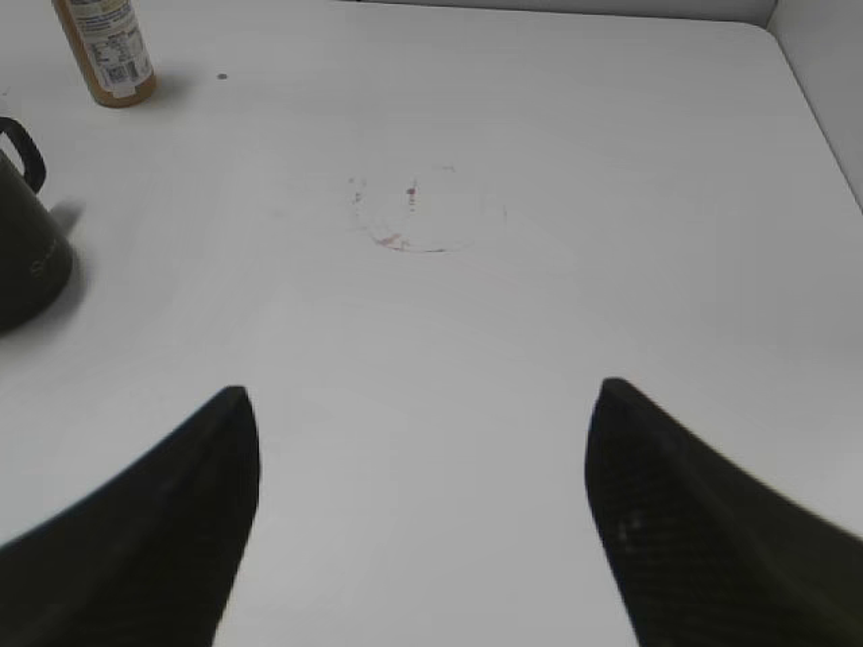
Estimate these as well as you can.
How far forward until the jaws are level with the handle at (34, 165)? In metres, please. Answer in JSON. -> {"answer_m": 0.332}
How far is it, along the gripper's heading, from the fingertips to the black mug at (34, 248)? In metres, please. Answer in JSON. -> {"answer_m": 0.255}
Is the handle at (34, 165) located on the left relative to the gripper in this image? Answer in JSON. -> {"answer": true}
